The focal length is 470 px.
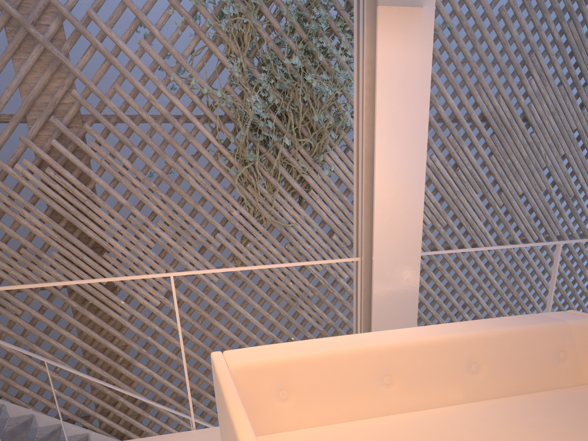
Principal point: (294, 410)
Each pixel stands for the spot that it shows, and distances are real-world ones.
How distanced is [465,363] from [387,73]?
2.47 ft

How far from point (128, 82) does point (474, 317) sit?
310 cm

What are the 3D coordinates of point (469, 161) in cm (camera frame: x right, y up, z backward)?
(114, 162, -306)

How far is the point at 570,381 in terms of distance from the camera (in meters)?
1.17

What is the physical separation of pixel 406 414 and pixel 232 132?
2188 millimetres

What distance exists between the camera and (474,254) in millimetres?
3310

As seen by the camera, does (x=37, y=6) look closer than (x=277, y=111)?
Yes

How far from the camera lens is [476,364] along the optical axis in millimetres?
1111

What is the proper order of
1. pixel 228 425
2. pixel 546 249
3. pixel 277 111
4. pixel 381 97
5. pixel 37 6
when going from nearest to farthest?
1. pixel 228 425
2. pixel 381 97
3. pixel 37 6
4. pixel 277 111
5. pixel 546 249

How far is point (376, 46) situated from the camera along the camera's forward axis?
1.15 meters

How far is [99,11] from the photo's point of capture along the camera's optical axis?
129 inches

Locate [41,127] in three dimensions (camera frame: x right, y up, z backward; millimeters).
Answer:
(-1215, 1358, -2269)

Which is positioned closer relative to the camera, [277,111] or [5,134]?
[5,134]

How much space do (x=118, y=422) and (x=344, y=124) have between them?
220 centimetres

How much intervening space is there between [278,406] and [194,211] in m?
2.03

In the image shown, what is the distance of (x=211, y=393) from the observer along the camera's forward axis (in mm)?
3131

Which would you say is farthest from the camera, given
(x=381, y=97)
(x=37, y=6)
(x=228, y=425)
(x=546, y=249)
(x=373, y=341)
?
(x=546, y=249)

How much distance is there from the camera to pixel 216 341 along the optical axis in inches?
114

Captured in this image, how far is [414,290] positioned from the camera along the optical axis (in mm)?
1422

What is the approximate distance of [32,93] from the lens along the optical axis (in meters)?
2.21

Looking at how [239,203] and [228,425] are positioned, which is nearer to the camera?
[228,425]

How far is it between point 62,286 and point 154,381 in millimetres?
722

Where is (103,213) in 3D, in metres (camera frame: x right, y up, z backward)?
(-0.98, 1.02, -2.43)
